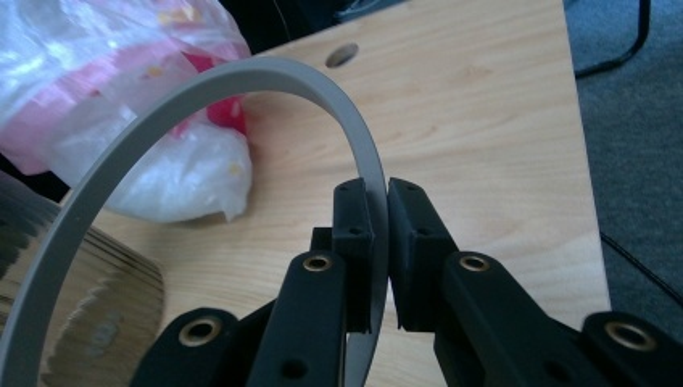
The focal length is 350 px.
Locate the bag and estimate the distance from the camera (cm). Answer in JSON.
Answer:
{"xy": [121, 105], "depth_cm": 30.5}

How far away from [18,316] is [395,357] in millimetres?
200

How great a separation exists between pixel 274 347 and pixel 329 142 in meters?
0.332

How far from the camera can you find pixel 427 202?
9.2 cm

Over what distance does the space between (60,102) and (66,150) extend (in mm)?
41

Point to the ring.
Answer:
(200, 91)

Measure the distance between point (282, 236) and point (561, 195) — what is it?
0.224 meters

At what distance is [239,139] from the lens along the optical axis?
0.364m

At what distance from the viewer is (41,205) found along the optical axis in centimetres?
28.3

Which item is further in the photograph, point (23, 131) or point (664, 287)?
point (664, 287)

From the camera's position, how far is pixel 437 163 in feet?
0.951

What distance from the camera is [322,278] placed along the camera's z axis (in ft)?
0.222

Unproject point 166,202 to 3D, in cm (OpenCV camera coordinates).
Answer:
(-16.2, 0.9, 32.5)

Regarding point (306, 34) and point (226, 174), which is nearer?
point (226, 174)

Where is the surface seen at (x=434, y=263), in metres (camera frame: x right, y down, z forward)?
(0.020, 0.016, 0.077)

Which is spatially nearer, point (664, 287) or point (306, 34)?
point (664, 287)

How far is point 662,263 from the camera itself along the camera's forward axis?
68.3 cm

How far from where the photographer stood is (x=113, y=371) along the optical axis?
0.975ft

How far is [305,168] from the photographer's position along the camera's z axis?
0.368 m
